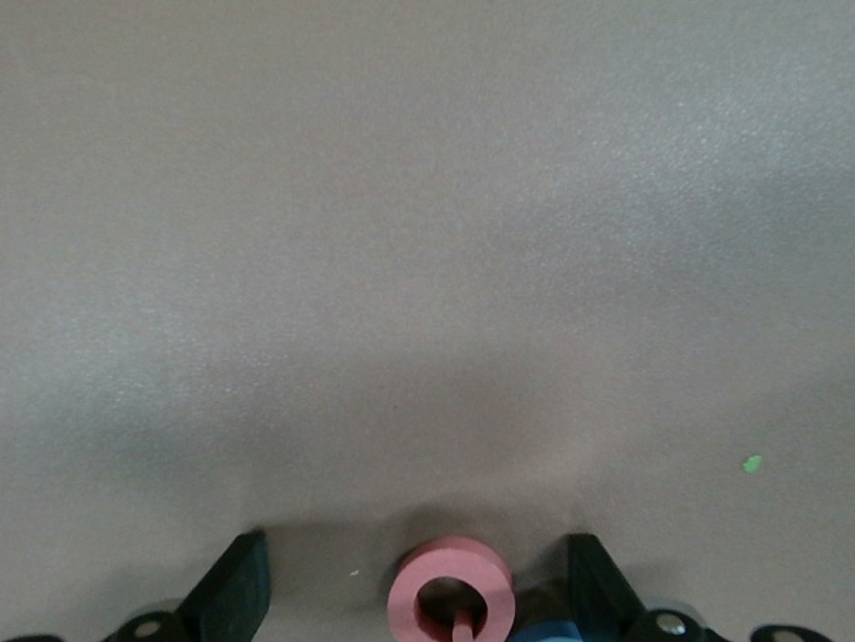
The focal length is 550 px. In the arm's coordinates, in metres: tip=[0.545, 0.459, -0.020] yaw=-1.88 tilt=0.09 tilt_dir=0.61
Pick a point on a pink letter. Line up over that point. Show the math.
Pink letter: pixel (451, 600)
Going straight down, the gripper lands at: (417, 544)
Error right in the picture ≈ 0.011 m
Error up in the picture ≈ -0.008 m
Picture right, in the arm's axes = (cos(yaw), sin(yaw)) = (cos(-1.88), sin(-1.88)) = (-0.304, -0.953)
Picture up, in the arm's axes = (-sin(yaw), cos(yaw)) = (0.953, -0.304)
Move = error right × picture right + error up × picture up = 0.011 × (-0.304, -0.953) + (-0.008) × (0.953, -0.304) = (-0.011, -0.008) m
Goal = tip + move = (0.545, 0.459) + (-0.011, -0.008) = (0.534, 0.451) m
Length of the move = √((-0.011)² + (-0.008)²) = 0.014 m
Lined up before the move (within 0.02 m)? 0.014 < 0.02, so yes
